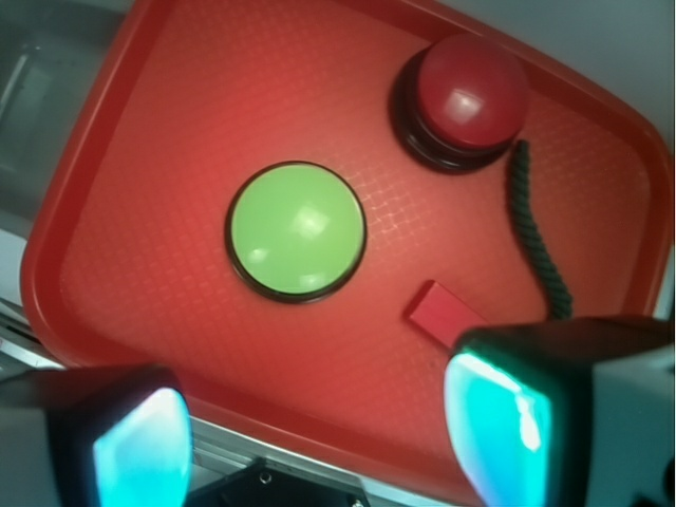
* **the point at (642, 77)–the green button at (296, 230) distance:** 282 millimeters
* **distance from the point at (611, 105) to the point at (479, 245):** 146 millimeters
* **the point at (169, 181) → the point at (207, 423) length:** 151 millimeters
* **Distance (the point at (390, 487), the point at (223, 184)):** 218 millimeters
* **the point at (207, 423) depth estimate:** 208 millimeters
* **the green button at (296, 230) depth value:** 190 millimeters
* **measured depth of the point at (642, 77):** 226 millimeters
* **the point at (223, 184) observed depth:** 216 millimeters
